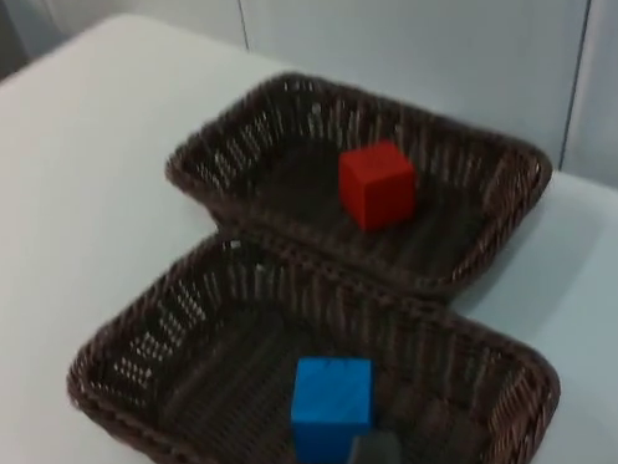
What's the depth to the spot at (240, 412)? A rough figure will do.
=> 53 centimeters
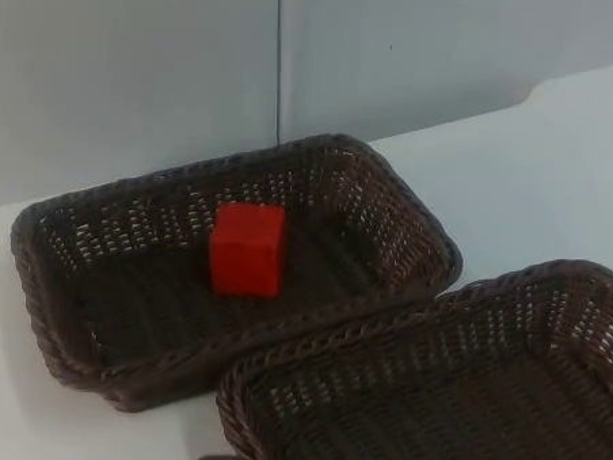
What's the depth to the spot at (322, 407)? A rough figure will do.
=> 54 centimeters
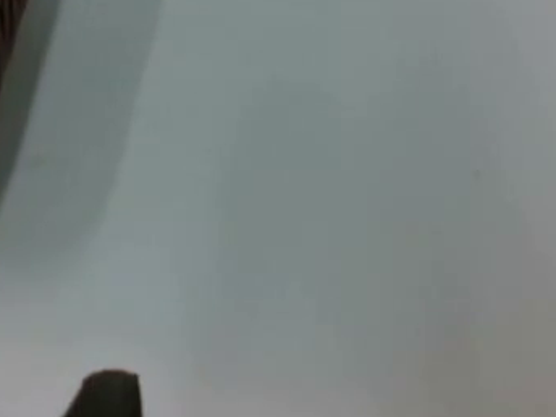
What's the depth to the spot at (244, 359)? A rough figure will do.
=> 40 centimeters
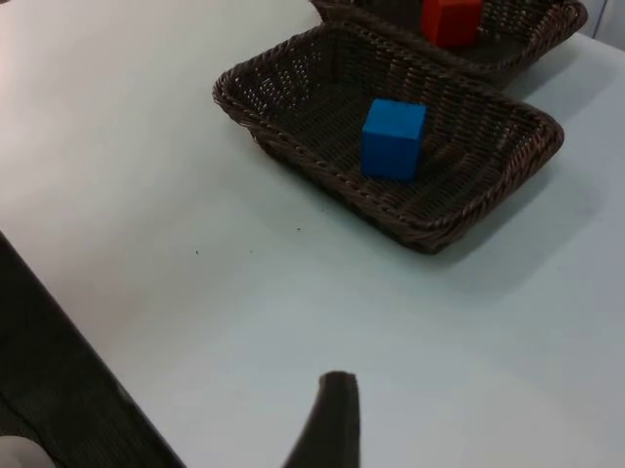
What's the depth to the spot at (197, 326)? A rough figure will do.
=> 47 centimeters
